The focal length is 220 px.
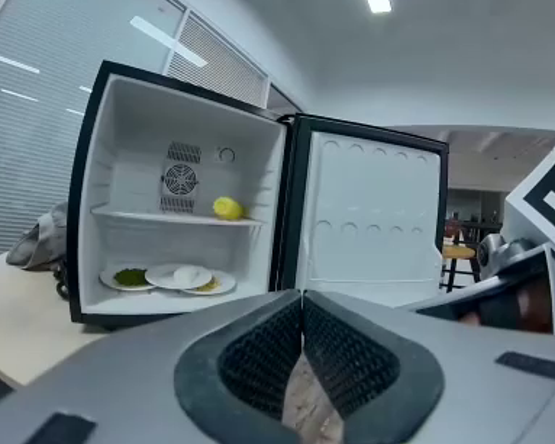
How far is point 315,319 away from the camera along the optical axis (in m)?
0.101

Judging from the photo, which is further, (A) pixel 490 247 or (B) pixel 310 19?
(B) pixel 310 19

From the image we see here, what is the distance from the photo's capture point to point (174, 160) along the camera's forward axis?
54.7cm

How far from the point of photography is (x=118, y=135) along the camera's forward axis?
43.8cm

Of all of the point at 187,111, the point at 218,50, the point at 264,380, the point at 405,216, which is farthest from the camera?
the point at 218,50

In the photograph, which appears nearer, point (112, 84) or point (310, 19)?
point (112, 84)

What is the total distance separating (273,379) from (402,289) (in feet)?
1.490

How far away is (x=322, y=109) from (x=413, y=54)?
141.9cm

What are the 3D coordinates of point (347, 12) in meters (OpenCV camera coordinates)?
(0.810, -2.502, 1.813)

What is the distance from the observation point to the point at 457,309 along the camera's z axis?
0.294 feet

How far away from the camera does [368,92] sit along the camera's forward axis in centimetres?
230.4

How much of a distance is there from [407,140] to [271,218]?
14.80 inches

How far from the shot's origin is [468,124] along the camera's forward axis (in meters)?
1.673

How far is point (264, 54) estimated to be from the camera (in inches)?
74.27

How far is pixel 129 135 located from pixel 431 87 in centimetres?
286.2

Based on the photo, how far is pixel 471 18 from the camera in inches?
49.78

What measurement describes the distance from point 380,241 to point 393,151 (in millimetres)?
213

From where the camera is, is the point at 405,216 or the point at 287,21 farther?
the point at 287,21

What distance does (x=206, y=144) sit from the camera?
58.1 centimetres

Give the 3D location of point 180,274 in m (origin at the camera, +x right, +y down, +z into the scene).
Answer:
(-0.218, 0.123, 0.485)

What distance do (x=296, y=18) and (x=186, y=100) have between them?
291.5 centimetres

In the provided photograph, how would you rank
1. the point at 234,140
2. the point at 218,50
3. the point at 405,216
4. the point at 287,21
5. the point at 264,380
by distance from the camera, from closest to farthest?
the point at 264,380
the point at 405,216
the point at 234,140
the point at 218,50
the point at 287,21

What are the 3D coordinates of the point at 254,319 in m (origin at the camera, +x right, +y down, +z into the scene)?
(-0.009, 0.039, 0.087)
